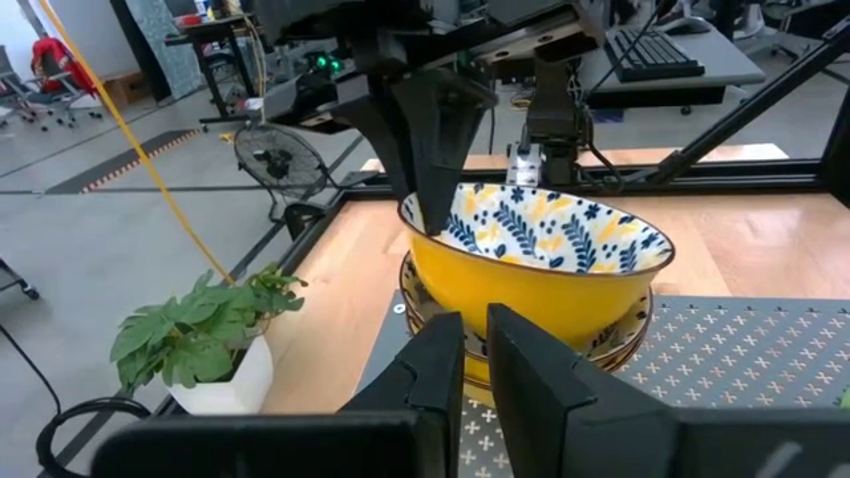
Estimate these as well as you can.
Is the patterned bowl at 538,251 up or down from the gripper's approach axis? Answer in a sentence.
It's down in the gripper's frame.
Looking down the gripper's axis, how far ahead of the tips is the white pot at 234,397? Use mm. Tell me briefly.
Approximately 208 mm.
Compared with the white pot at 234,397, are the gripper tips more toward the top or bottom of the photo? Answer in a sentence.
The gripper tips are nearer the top of the photo than the white pot at 234,397.
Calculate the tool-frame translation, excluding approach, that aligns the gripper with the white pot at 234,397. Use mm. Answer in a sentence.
It's 181 mm to the left and 199 mm down.
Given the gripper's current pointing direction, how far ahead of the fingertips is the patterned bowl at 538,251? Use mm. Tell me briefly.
Estimated 140 mm.
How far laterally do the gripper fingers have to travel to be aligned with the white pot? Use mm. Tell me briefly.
Just about 181 mm to the left.
